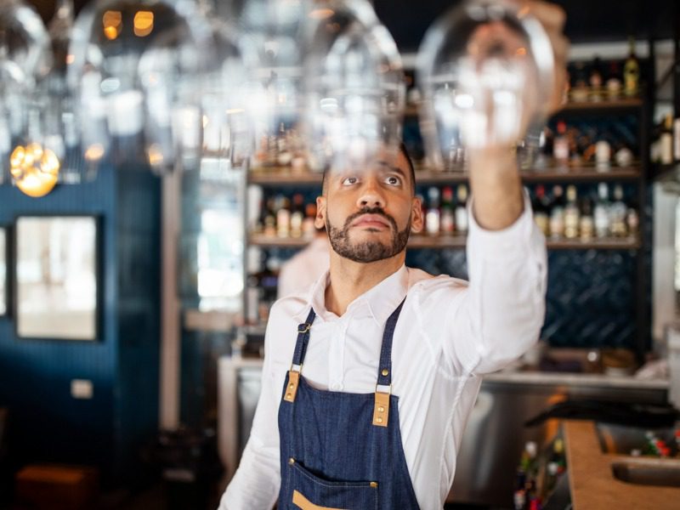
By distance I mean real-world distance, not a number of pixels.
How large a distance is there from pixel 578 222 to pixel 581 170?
0.37 meters

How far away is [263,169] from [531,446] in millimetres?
2791

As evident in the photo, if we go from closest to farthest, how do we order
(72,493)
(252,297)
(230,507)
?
(230,507), (72,493), (252,297)

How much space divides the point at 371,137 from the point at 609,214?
12.4 ft

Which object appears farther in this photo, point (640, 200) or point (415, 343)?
point (640, 200)

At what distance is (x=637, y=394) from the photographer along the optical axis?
3.75 m

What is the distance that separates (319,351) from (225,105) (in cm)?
64

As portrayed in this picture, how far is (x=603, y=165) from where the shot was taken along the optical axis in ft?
14.0

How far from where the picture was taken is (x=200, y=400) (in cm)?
545

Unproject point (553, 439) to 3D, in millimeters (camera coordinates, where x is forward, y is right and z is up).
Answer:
(2842, 962, -832)

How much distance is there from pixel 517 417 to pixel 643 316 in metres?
1.26

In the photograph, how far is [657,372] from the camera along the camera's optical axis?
147 inches

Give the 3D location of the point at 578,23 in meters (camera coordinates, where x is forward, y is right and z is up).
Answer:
(4.14, 1.56, 1.52)

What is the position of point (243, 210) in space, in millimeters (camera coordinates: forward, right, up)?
(4738, -724, 335)

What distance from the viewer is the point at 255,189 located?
5.07 metres

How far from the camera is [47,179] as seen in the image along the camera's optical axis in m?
1.47

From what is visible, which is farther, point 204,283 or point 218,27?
point 204,283

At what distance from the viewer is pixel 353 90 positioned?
112cm

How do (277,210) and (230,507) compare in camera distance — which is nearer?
(230,507)

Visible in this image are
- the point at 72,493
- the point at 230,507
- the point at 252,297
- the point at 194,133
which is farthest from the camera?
the point at 252,297

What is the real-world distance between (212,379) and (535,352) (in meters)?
2.75

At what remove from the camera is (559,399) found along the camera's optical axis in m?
3.81

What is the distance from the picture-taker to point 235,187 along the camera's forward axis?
5.42m
